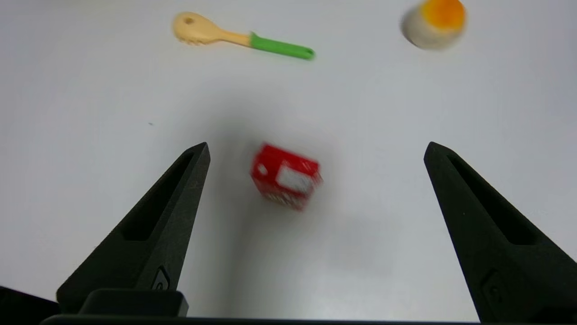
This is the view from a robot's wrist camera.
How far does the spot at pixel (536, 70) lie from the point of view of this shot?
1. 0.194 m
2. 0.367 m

2

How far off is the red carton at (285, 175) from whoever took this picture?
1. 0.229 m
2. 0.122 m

1

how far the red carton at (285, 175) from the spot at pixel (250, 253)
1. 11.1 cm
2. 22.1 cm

1

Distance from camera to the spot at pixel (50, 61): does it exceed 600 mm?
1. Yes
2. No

2

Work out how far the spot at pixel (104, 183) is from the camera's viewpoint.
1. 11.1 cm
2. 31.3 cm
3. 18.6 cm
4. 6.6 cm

2

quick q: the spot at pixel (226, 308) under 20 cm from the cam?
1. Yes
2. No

2

